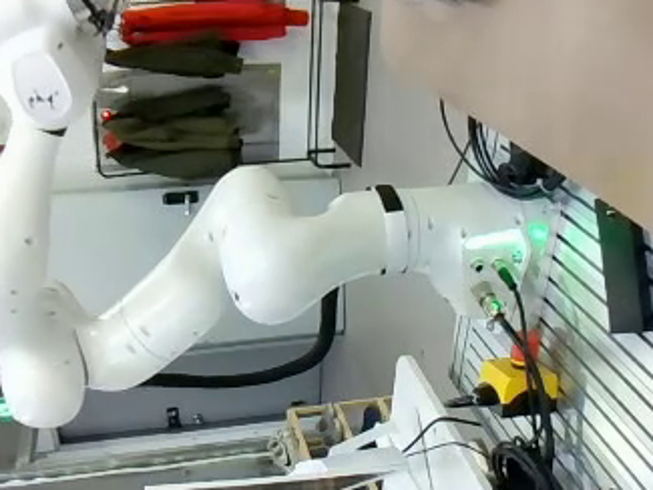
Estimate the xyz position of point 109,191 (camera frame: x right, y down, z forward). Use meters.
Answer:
(-1.401, -0.362, 4.582)

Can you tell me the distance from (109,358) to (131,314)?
0.194ft

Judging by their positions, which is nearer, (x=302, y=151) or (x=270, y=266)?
(x=270, y=266)

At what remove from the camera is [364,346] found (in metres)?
4.454

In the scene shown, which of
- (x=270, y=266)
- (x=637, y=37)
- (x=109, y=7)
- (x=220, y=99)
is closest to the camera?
(x=637, y=37)

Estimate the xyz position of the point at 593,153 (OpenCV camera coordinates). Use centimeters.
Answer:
(21.0, -7.6, 54.9)

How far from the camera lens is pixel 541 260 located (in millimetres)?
886

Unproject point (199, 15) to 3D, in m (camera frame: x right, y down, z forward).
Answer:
(-0.734, -1.334, 4.043)

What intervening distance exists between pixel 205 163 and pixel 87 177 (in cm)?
79.8

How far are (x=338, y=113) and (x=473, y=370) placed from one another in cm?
349.2

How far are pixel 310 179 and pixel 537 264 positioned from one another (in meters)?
3.835

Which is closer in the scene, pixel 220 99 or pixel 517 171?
pixel 517 171

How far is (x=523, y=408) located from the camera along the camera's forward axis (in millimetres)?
876

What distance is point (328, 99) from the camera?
4.483 meters

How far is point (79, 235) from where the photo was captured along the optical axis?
15.262 feet

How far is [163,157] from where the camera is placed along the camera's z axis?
439.0 centimetres

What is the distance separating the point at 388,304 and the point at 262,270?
3119mm

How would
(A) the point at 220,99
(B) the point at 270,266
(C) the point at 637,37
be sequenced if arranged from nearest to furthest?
(C) the point at 637,37 < (B) the point at 270,266 < (A) the point at 220,99

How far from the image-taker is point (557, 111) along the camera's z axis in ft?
1.954

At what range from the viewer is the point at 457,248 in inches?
36.36

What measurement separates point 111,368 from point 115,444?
14.339 ft

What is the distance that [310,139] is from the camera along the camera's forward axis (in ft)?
14.983

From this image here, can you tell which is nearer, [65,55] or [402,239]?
[65,55]
